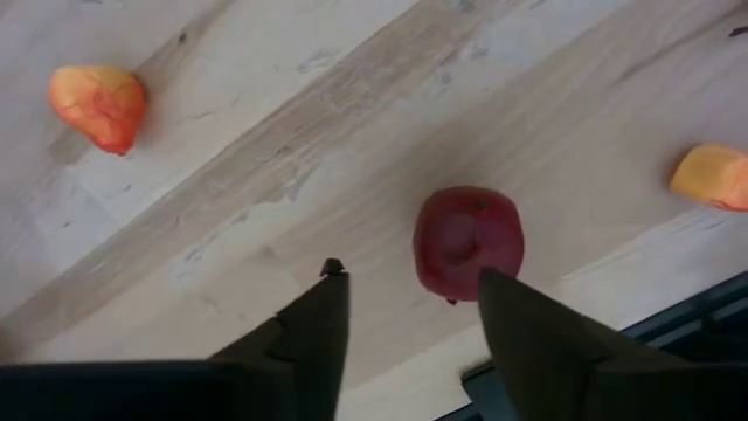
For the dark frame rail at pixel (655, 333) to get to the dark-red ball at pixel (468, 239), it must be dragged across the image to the left.
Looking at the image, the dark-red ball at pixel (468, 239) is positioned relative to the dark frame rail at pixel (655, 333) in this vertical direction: up.
